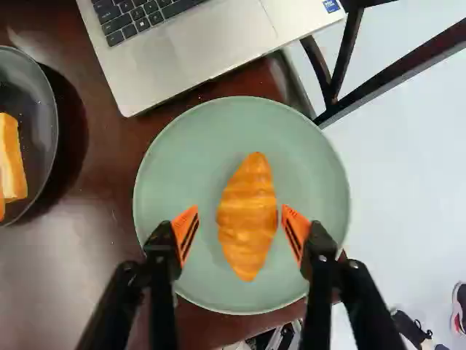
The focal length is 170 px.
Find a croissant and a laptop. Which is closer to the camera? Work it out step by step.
Croissant: pixel (247, 215), depth ~ 17.2 cm
Laptop: pixel (182, 59), depth ~ 21.0 cm
Compare the depths: 17.2 < 21.0
Closer to the camera: croissant
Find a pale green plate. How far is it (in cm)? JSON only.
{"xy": [168, 161], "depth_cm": 20.8}
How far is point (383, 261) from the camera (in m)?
0.87
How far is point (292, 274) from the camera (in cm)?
20.3
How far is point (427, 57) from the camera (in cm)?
22.7
